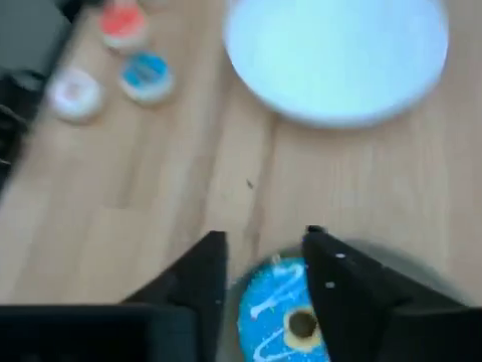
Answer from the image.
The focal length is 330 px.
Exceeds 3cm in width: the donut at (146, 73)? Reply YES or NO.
YES
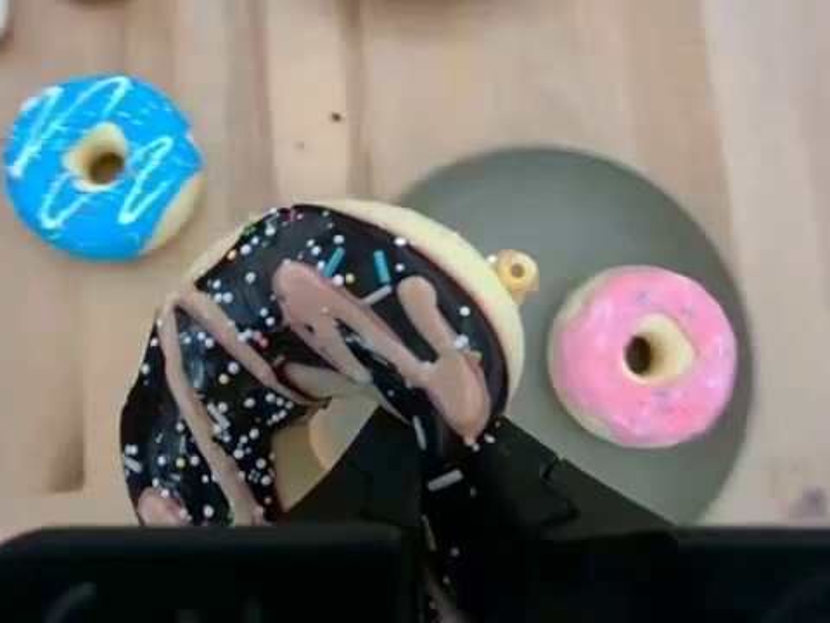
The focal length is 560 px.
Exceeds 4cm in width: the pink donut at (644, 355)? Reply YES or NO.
YES
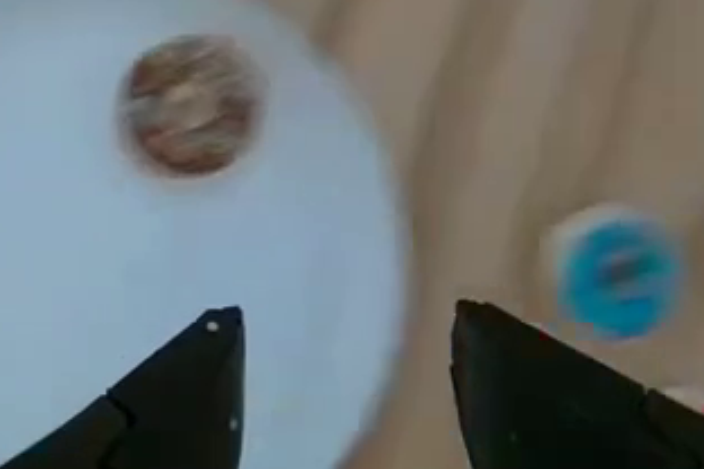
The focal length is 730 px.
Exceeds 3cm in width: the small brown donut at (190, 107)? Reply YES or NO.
YES
